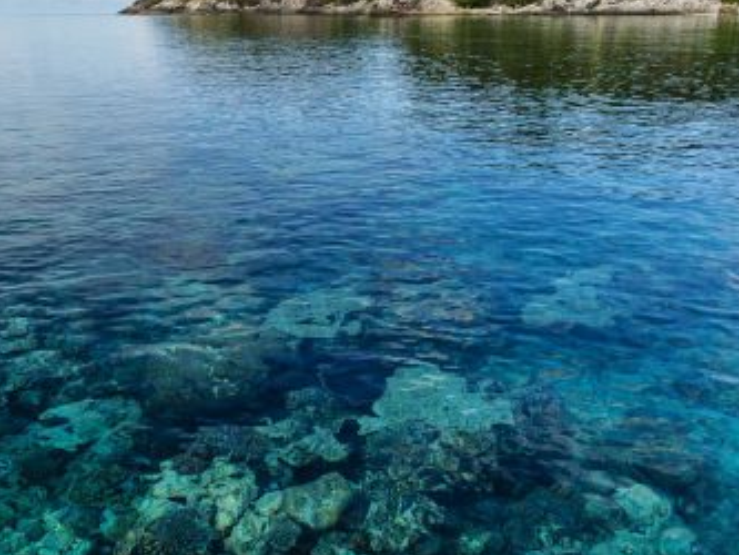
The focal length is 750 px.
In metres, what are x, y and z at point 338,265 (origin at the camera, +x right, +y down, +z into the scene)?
(-1.08, -0.39, 25.54)

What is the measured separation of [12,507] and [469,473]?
8531mm

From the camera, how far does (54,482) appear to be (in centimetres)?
1420

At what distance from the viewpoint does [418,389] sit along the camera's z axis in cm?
1750

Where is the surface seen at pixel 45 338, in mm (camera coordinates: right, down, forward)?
(-8704, 1650, 19865)

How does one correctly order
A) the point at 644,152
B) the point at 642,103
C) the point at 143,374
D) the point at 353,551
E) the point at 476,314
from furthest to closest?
the point at 642,103
the point at 644,152
the point at 476,314
the point at 143,374
the point at 353,551

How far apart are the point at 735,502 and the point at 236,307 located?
13849 millimetres

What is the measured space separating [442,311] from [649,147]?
2748 centimetres

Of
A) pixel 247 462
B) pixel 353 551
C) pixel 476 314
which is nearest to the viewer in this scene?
pixel 353 551

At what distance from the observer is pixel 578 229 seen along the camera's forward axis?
95.5 ft

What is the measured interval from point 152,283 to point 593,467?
15109mm

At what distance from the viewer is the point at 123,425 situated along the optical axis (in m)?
16.1

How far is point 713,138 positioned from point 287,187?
2666cm

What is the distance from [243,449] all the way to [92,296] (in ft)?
32.8

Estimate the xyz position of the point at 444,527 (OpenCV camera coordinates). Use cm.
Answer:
(131, 437, 1307)

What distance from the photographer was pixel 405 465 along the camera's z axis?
48.4ft

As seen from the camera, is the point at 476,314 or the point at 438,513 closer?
the point at 438,513

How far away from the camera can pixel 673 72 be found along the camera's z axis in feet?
258

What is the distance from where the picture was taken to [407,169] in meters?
39.6

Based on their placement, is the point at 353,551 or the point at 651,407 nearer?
the point at 353,551

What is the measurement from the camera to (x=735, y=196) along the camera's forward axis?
33.2 metres

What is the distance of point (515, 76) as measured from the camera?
7837cm

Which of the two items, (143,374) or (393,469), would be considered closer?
(393,469)
